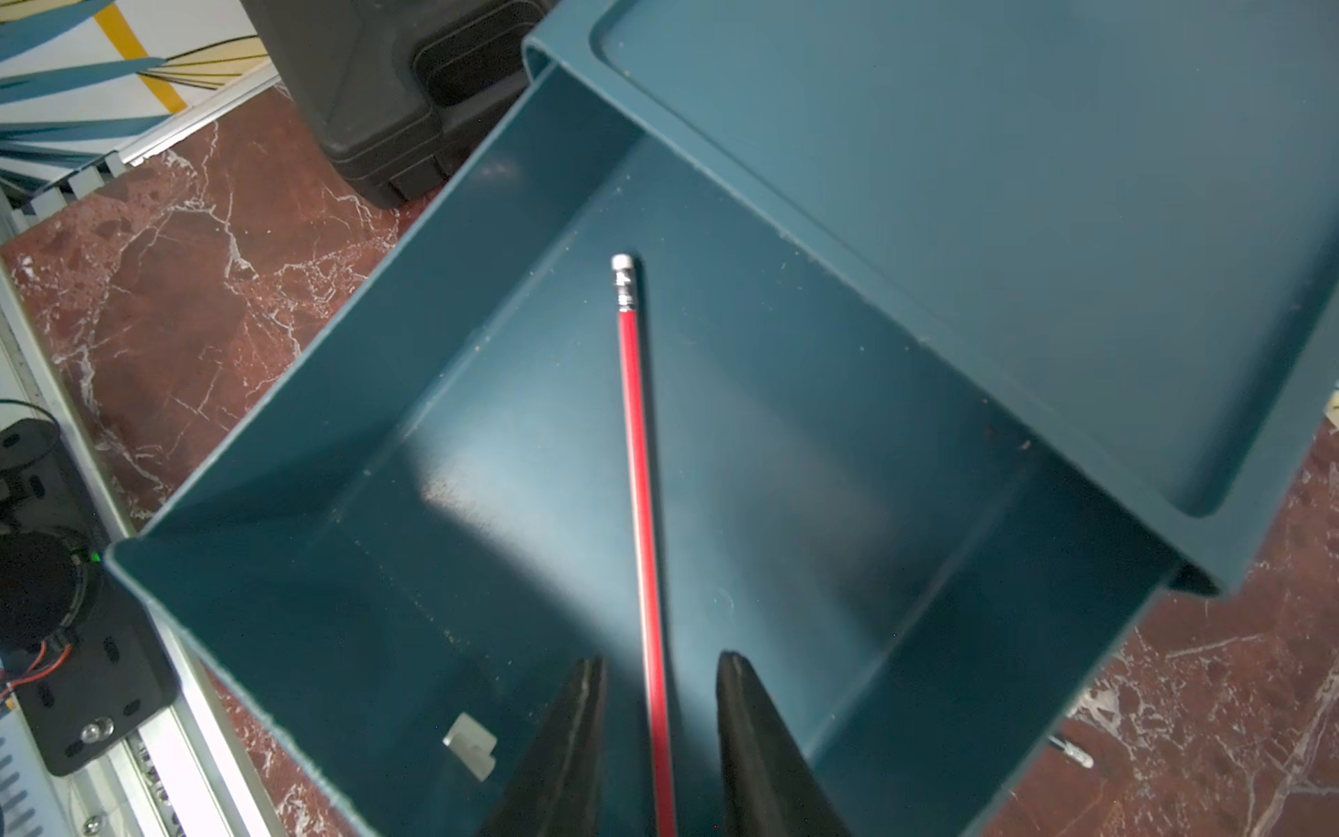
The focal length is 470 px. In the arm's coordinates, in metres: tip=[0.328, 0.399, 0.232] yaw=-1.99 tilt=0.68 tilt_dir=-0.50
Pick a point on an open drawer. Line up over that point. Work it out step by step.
Open drawer: at (325, 434)
Going straight down, the gripper lands at: (648, 616)
Offset right in the image ≈ -0.098 m
Offset up in the image ≈ 0.052 m
Image right, in the arm's axes = (cos(yaw), sin(yaw)) = (cos(-1.99), sin(-1.99)) = (-0.407, -0.913)
Image up, in the arm's axes = (-sin(yaw), cos(yaw)) = (0.913, -0.407)
Move = offset right * image right + offset up * image up = -0.098 * (-0.407, -0.913) + 0.052 * (0.913, -0.407) = (0.087, 0.068) m
Goal = tip + move = (0.328, 0.399) + (0.087, 0.068) = (0.415, 0.467) m
Length of the move = sqrt(0.087^2 + 0.068^2) = 0.110 m
Already lined up (within 0.02 m)? 0.110 >= 0.02, so no
